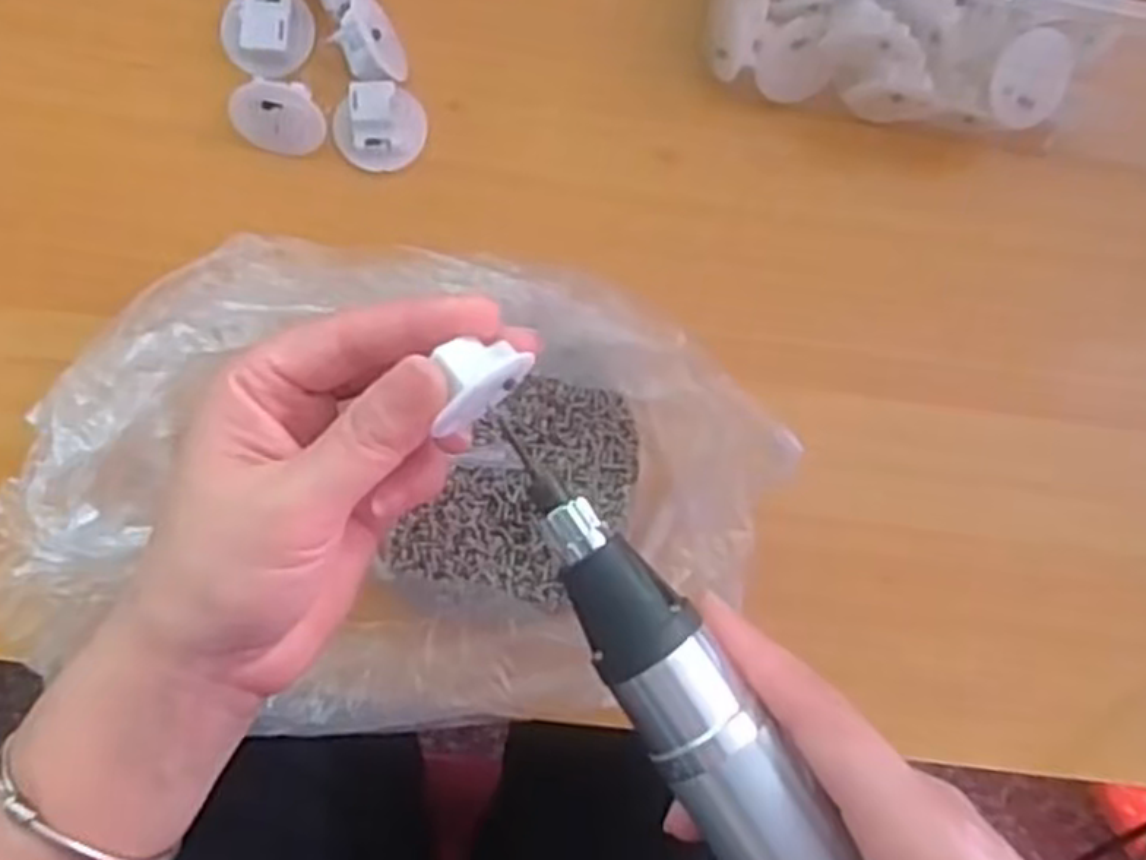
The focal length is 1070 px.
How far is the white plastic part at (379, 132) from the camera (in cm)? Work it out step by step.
Edge pixels: (331, 126), (427, 126)
Physical span ≈ 3.4 cm
Span in the image = 427 - 331 = 96 px
Depth = focal length * physical span / span in the image = 1070 * 3.4 / 96 = 37.9 cm
